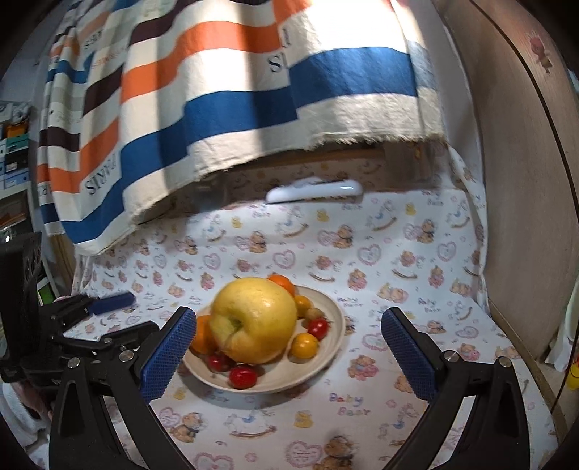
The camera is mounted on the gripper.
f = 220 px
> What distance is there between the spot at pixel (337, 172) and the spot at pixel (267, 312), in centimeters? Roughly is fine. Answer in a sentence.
The spot at pixel (337, 172) and the spot at pixel (267, 312) sit about 31 centimeters from each other.
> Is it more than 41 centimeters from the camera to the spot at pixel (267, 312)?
Nope.
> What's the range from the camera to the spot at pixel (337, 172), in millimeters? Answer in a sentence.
The depth of the spot at pixel (337, 172) is 406 millimeters.
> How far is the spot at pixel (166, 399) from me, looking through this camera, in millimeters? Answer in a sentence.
The distance from the camera to the spot at pixel (166, 399) is 164 millimeters.
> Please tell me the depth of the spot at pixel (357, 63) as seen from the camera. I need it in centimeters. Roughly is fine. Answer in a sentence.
Along the camera's viewing axis, the spot at pixel (357, 63) is 18 centimeters out.
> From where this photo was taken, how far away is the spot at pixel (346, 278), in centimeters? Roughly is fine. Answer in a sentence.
The depth of the spot at pixel (346, 278) is 34 centimeters.
